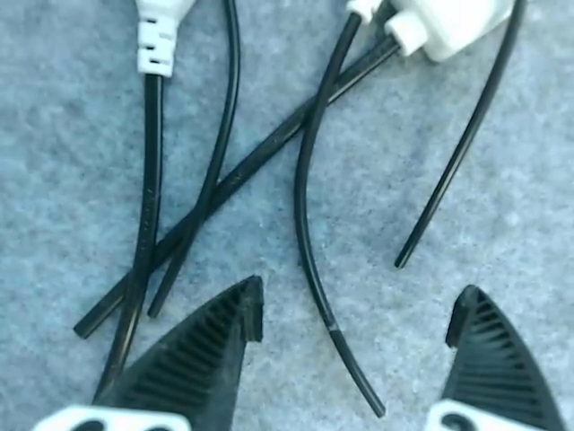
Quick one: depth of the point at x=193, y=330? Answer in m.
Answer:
0.097 m
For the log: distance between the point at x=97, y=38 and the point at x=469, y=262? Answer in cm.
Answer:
13.2 cm
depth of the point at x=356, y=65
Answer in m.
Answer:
0.122 m
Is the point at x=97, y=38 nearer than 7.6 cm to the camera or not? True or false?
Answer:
false
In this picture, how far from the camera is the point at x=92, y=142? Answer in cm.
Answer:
12.1 cm
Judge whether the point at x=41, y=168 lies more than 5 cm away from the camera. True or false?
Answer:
true
